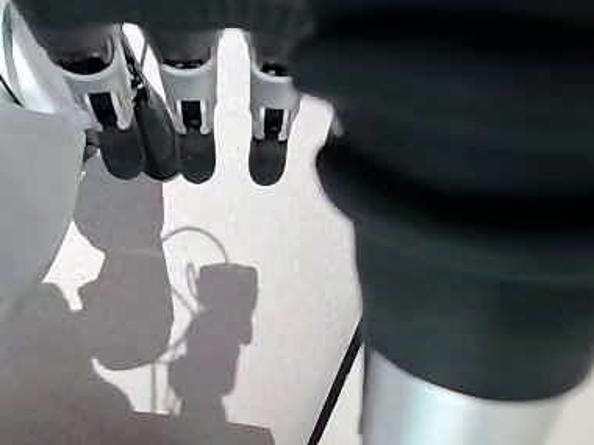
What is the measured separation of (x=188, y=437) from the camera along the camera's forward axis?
0.786m

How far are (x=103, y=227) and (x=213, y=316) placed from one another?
0.739 feet

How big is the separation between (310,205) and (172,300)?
0.268m

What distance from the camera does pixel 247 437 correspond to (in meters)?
0.810

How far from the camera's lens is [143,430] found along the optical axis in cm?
76.7

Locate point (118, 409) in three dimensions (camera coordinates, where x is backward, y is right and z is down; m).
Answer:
(-0.753, -0.305, 0.318)

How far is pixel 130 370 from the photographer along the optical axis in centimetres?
75.3

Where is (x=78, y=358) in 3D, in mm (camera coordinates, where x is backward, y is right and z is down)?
(-728, -359, 219)

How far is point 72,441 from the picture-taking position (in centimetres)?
73.9

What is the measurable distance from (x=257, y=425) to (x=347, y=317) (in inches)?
9.80

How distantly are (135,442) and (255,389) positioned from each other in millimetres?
234

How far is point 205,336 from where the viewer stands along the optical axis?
77.4 centimetres

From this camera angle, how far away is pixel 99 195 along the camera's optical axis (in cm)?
71.2

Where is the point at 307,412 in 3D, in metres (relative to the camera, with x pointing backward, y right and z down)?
(-0.826, 0.019, 0.336)

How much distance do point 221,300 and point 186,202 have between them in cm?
16.8

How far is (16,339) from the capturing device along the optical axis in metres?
0.698

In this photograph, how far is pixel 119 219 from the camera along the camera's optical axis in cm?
72.3
